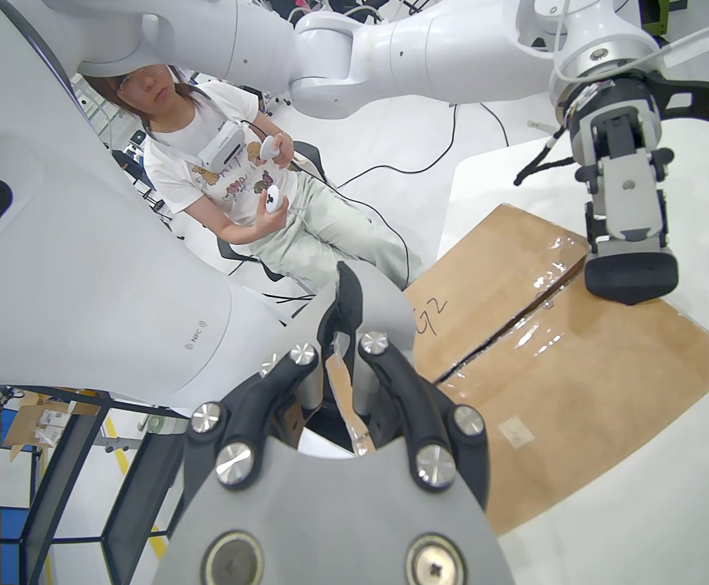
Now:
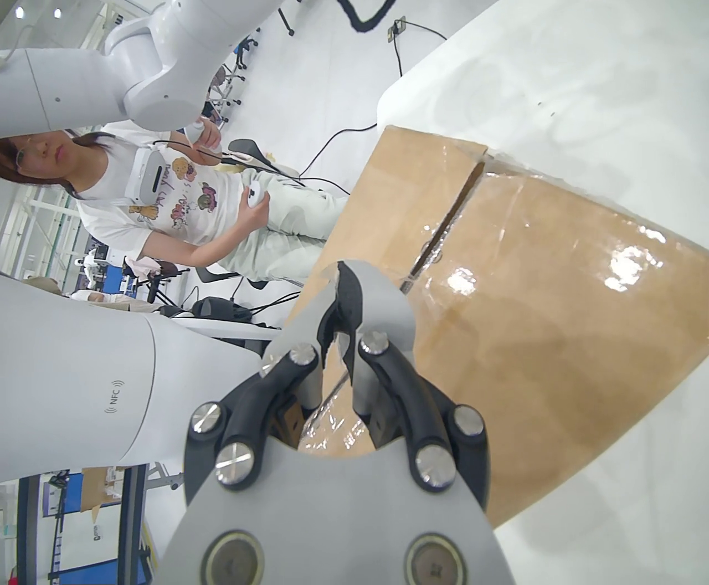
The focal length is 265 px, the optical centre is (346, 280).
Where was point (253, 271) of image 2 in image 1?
[278, 263]
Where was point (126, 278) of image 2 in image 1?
hidden
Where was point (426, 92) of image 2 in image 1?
[505, 176]
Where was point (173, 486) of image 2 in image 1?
[107, 449]
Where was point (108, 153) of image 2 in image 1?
[197, 110]
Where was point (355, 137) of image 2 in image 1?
[395, 175]
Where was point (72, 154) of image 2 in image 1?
[171, 99]
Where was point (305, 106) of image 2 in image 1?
[354, 132]
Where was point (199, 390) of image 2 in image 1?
[250, 354]
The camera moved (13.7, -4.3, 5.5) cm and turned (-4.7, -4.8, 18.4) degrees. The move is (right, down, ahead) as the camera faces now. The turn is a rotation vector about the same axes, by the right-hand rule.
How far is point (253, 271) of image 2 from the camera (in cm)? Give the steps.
In image 1: (278, 263)
Lens distortion: small
Without the rotation = (278, 263) rotated by (4.7, 4.8, -18.4) degrees = (295, 261)
Disparity in x = 295 − 253 = 42 px
Pixels from centre = 295 − 346 = -51 px
Depth = (focal length × move right − pixels from centre × move ahead) ÷ disparity = (265 × 13.7 − (-51) × 5.5) ÷ 42 = (3630.5 − (-280.5)) ÷ 42 = 3911 ÷ 42 = 93.1 cm
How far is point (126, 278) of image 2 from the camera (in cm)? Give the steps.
In image 1: hidden, so can't triangulate
Estimated depth ≈ 374.3 cm
